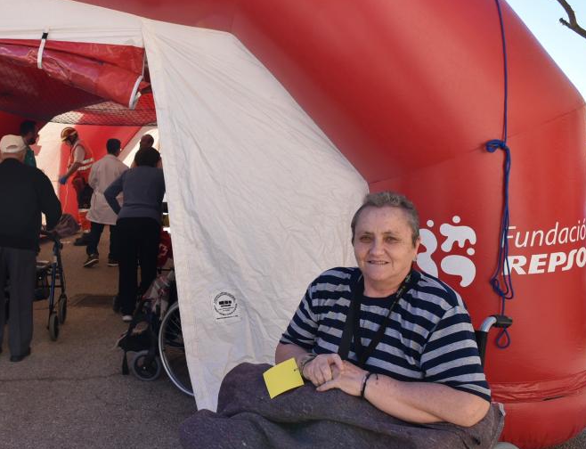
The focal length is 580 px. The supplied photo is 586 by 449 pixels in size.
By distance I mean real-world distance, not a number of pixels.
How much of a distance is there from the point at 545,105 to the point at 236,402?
7.48ft

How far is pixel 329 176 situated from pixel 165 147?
1.06 meters

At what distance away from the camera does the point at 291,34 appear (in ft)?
10.5

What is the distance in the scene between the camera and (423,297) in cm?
197

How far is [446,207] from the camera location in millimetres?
3156

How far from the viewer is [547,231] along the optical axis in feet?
10.3

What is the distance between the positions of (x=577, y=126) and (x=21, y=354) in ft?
13.9

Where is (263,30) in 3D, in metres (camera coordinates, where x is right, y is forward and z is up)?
(-0.17, 3.31, 1.12)

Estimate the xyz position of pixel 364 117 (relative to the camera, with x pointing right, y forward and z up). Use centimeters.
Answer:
(40, 325, 60)

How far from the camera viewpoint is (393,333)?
1.98m

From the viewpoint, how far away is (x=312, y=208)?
12.3 ft

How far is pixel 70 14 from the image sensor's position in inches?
138

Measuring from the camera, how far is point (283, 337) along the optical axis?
2.30 m

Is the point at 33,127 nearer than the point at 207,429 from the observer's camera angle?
No

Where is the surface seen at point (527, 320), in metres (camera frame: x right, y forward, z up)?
(1.25, 3.15, -0.51)

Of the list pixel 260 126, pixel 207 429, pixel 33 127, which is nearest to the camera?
pixel 207 429

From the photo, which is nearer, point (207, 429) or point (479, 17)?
point (207, 429)

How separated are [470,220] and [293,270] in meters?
1.16

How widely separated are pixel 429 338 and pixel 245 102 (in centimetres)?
220

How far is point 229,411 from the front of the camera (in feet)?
6.75

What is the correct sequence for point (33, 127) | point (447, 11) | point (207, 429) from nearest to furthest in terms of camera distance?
point (207, 429) → point (447, 11) → point (33, 127)

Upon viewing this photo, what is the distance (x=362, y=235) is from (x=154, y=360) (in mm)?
2585

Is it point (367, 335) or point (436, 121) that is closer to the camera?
point (367, 335)
